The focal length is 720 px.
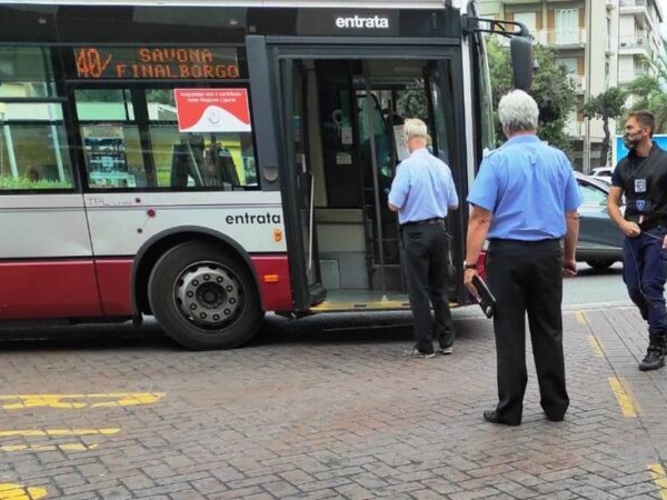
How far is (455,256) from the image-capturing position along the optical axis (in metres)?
6.49

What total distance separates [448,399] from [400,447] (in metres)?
0.92

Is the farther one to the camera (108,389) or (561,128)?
(561,128)

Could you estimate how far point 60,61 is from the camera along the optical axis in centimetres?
616

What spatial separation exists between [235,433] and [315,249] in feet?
9.15

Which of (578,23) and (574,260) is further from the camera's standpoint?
(578,23)

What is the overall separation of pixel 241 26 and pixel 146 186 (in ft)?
5.23

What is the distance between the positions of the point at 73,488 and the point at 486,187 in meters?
2.69

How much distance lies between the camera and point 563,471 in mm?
3632

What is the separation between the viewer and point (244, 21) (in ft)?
20.1

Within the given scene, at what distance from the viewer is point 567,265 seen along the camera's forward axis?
171 inches

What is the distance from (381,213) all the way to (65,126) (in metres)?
3.00

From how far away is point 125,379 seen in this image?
5.73 m

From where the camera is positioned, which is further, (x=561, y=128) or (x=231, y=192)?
(x=561, y=128)

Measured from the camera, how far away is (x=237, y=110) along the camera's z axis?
6.25m

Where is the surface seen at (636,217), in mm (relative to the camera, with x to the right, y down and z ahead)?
(2275, -246, 5340)

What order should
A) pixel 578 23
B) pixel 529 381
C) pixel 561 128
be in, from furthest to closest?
pixel 578 23, pixel 561 128, pixel 529 381

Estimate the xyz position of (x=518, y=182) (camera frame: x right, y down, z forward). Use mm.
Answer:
(1045, -380, 4037)

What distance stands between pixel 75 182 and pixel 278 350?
90.6 inches

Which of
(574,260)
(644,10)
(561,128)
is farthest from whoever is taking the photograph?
(644,10)

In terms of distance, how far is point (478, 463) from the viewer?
148 inches

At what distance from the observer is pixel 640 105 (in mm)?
43509

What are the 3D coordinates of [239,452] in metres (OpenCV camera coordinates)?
(-0.52, 1.13, 4.05)
